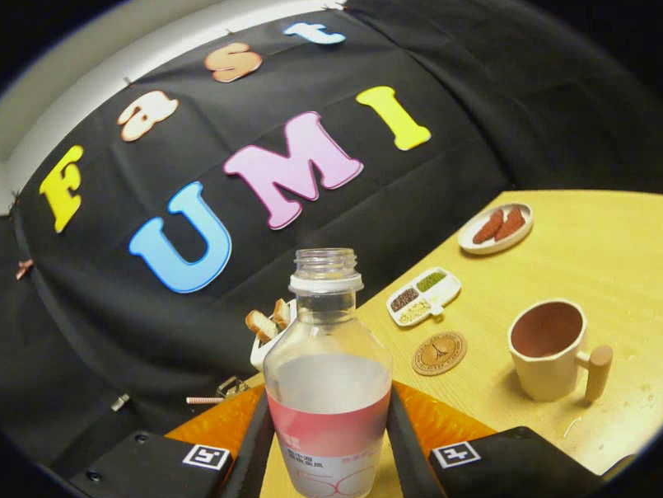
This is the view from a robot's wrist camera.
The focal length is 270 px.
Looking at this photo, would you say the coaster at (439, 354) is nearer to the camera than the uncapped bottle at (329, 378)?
No

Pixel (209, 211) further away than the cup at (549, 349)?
Yes

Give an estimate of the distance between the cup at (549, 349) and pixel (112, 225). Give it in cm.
About 108.7 centimeters

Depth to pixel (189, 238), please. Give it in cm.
About 71.0 centimeters

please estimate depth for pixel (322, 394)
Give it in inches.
About 3.6 inches

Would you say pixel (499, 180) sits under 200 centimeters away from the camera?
Yes

